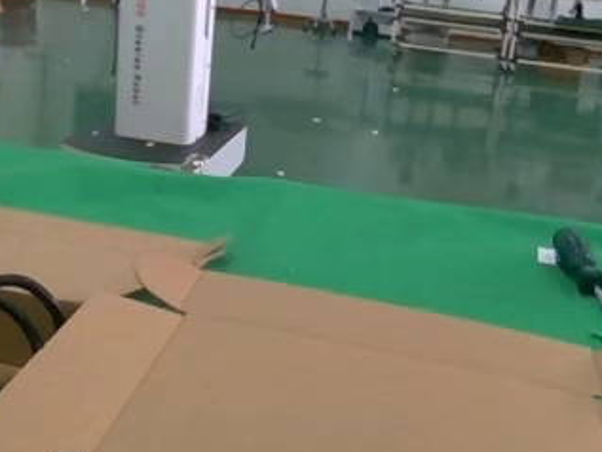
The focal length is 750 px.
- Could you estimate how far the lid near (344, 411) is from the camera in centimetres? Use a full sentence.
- Measured from the camera, the lid near (344, 411) is 37 cm away.
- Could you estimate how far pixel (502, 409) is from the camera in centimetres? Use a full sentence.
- Measured from the camera, pixel (502, 409) is 39 cm away.
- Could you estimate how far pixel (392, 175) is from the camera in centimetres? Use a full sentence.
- Measured from the camera, pixel (392, 175) is 344 cm away.
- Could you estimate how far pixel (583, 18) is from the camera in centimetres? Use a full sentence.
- Measured from the camera, pixel (583, 18) is 596 cm away.
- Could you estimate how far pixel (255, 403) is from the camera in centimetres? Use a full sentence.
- Measured from the camera, pixel (255, 403) is 37 cm away.
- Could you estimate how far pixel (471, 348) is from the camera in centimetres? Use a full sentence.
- Measured from the camera, pixel (471, 348) is 43 cm away.
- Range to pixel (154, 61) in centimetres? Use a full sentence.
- Pixel (154, 61) is at a depth of 252 cm.
